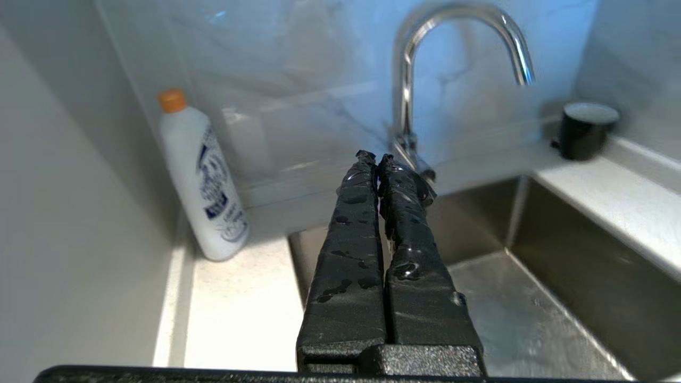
The estimated width of the white bottle located at <194, 160> is 7.8 centimetres.
The estimated length of the white bottle located at <194, 160> is 26.4 centimetres.
The range from the camera to the white bottle located at <194, 160> is 48.4 centimetres.
Tip to tip, the black cup located at <589, 117> measures about 11.5 centimetres.
The actual distance between the black cup located at <589, 117> and the white bottle located at <194, 160> is close to 70.2 centimetres.
